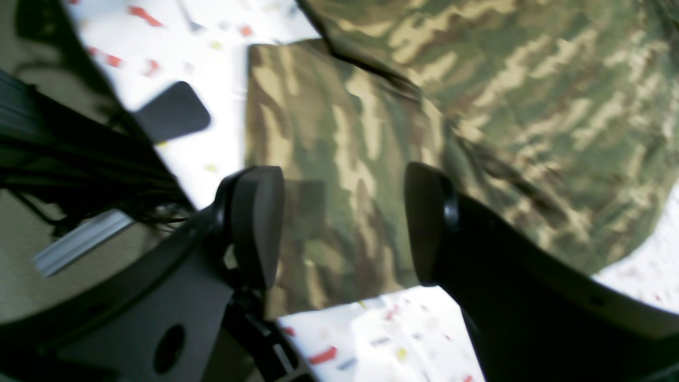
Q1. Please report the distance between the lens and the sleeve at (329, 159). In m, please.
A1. Approximately 0.198 m.

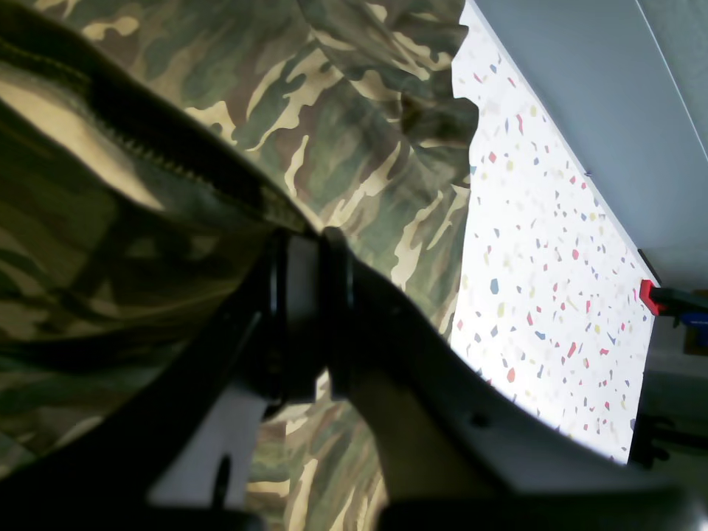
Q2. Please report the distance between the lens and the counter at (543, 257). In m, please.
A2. Approximately 0.406 m.

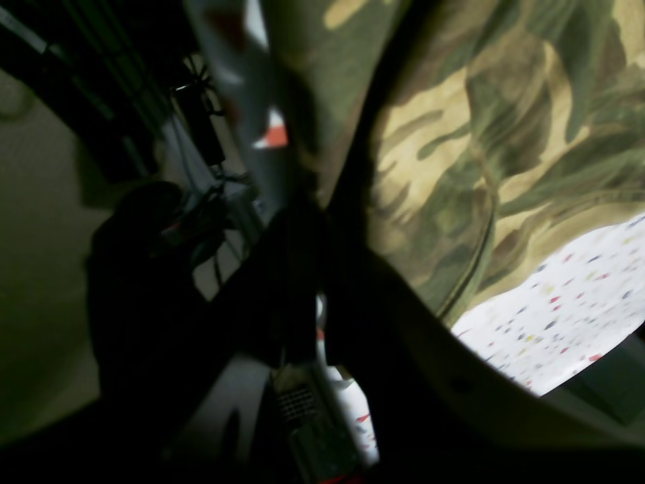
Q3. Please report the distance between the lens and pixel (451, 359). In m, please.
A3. Approximately 0.062 m.

